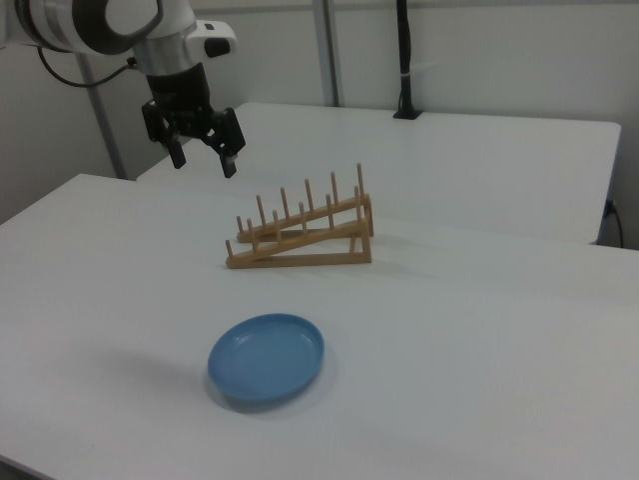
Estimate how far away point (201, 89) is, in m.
0.800
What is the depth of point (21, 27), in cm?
68.5
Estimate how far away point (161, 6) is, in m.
0.701
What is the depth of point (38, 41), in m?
0.698
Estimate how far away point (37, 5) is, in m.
0.653
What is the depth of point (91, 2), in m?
0.627
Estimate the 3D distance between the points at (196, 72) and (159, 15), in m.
0.100
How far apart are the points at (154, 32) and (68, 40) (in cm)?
10.4
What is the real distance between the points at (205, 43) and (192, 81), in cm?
5.2
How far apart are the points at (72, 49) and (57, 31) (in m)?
0.028
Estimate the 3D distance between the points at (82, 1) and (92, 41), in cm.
4.1
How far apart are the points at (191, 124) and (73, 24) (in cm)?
21.8
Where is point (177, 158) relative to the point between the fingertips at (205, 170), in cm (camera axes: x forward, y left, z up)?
0.4, 4.3, 1.8
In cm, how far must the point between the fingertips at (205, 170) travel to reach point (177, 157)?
4.7
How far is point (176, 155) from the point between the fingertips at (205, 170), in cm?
4.9
